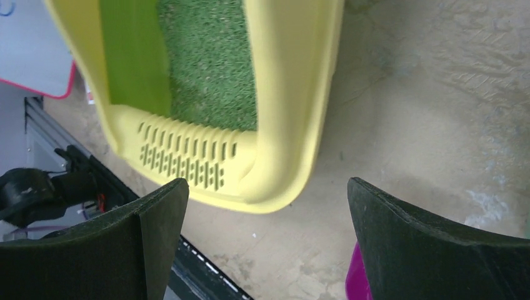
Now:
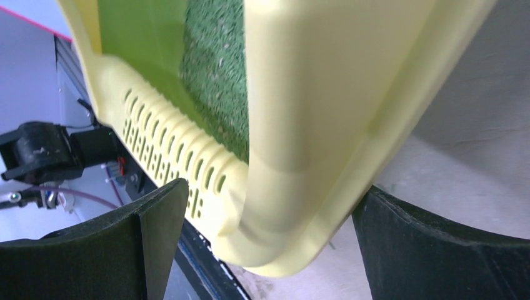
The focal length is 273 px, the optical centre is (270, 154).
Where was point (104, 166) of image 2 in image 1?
[80, 211]
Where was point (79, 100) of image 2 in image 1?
[56, 150]
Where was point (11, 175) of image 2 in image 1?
[1, 216]
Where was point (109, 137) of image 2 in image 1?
[88, 176]
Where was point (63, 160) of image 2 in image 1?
[49, 196]
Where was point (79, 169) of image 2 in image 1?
[63, 206]
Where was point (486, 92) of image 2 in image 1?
[348, 70]
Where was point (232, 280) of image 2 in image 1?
[218, 274]
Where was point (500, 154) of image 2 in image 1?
[364, 103]
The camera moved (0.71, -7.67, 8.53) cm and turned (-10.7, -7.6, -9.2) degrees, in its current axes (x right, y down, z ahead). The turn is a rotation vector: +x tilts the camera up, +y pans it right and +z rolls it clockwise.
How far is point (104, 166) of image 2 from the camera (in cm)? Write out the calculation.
Same point in image 1: (80, 211)
Lens distortion: small
Corrected for the turn = (80, 211) rotated by (10.7, 7.6, 9.2) degrees = (129, 132)
Shift in y = 132 - 166 = -34 px
Pixels from centre = 132 - 154 = -22 px
Depth = (focal length * move down - pixels from centre * move ahead) / shift = (273 * (-7.67) - (-22) * 8.53) / (-34) = (-2093.91 - (-187.66)) / (-34) = -1906.25 / (-34) = 56.1 cm
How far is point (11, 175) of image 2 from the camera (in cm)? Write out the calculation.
Same point in image 1: (1, 216)
Lens distortion: small
Corrected for the turn = (1, 216) rotated by (10.7, 7.6, 9.2) degrees = (65, 125)
Shift in x = 65 - 11 = 54 px
Pixels from centre = 65 - 270 = -205 px
Depth = (focal length * move right - pixels from centre * move ahead) / shift = (273 * 0.71 - (-205) * 8.53) / 54 = (193.83 - (-1748.65)) / 54 = 1942.48 / 54 = 36.0 cm
